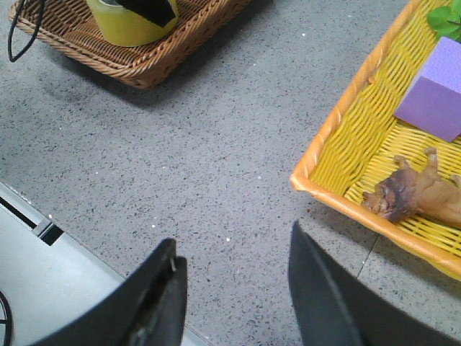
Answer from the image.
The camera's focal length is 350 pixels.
What's the lateral misalignment of the yellow basket at 348,156 relative to the jaws in metres? right: 0.102
how much to nudge the hand left or right for the purple block at 429,106
(Unit: metres) right: 0.181
How far away along the pointing direction is the yellow basket at 348,156 from the gripper fingertips in metres? Leave out the unit. 0.202
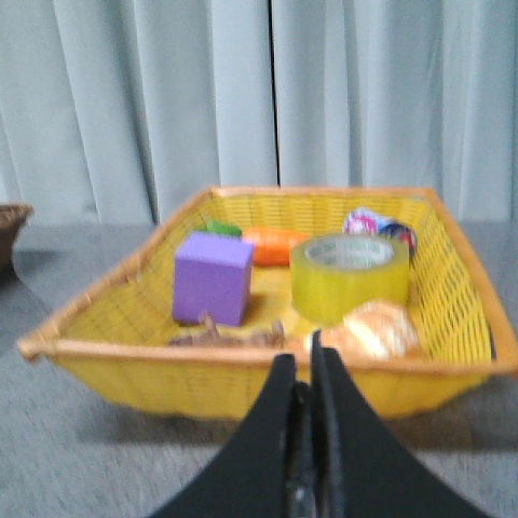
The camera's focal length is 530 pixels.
What's the lateral misalignment of the brown toy at 208,339 relative to the jaws in metres? left: 0.067
how much to nudge the hand left or right for the tape at 340,270
(Unit: metres) right: 0.031
How far away along the pointing direction is the yellow basket at 110,335 from the gripper fingertips in metres? Leave out the unit. 0.238
